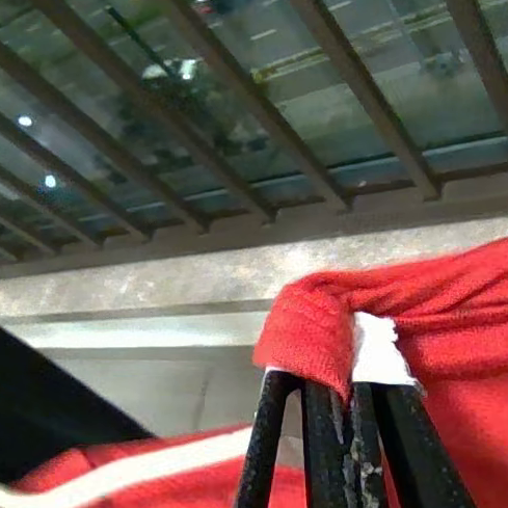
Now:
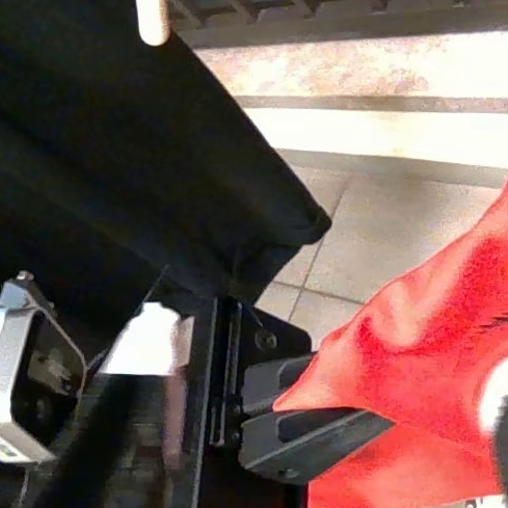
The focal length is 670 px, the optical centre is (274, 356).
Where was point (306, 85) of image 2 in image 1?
[154, 297]
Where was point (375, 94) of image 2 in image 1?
[212, 300]
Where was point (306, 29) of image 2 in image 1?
[147, 251]
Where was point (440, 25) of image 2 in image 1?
[256, 241]
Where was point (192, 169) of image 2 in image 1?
[24, 423]
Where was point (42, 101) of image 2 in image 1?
out of view
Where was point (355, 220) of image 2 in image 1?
[223, 405]
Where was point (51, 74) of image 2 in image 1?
out of view
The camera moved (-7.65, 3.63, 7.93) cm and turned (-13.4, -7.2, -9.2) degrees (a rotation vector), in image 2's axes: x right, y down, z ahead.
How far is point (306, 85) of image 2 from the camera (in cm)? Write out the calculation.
Same point in image 1: (154, 297)
Lens distortion: small
With the camera's turn undone = (154, 297) rotated by (13.4, 7.2, 9.2) degrees = (260, 122)
Shift in x = 260 - 306 = -46 px
Pixels from centre = 260 - 274 = -14 px
Depth = (focal length * move right - pixels from centre * move ahead) / shift = (670 * (-7.65) - (-14) * 7.93) / (-46) = (-5125.5 - (-111.02)) / (-46) = -5014.48 / (-46) = 109.0 cm
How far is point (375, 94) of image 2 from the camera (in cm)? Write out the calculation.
Same point in image 1: (212, 300)
Lens distortion: small
With the camera's turn undone = (212, 300) rotated by (13.4, 7.2, 9.2) degrees = (319, 134)
Shift in x = 319 - 375 = -56 px
Pixels from centre = 319 - 274 = 45 px
Depth = (focal length * move right - pixels from centre * move ahead) / shift = (670 * (-7.65) - 45 * 7.93) / (-56) = (-5125.5 - 356.85) / (-56) = -5482.35 / (-56) = 97.9 cm
